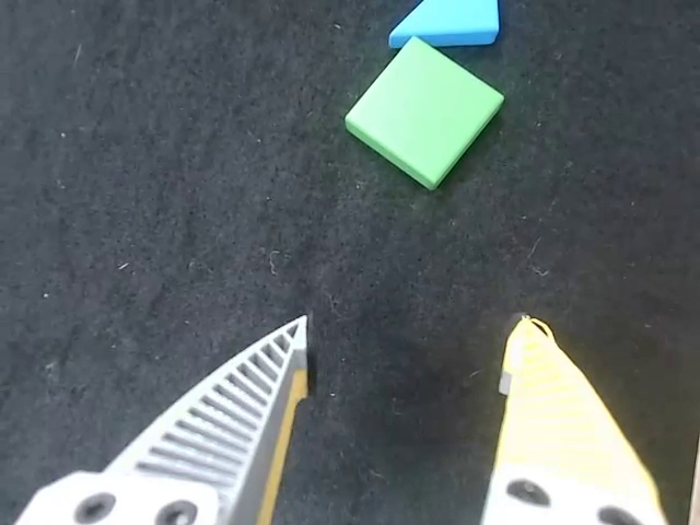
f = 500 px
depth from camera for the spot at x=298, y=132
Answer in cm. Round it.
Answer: I'd estimate 16 centimetres.
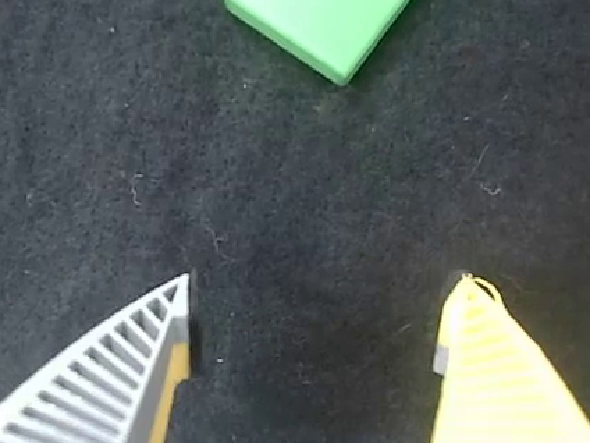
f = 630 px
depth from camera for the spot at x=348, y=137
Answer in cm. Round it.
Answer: I'd estimate 15 centimetres.
